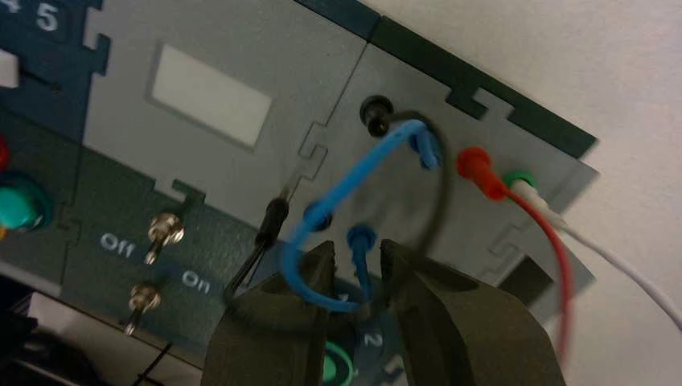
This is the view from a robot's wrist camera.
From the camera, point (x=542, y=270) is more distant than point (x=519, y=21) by 4.1 cm.
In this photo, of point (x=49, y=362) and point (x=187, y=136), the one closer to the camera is point (x=187, y=136).
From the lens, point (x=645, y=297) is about 16.6 cm away.
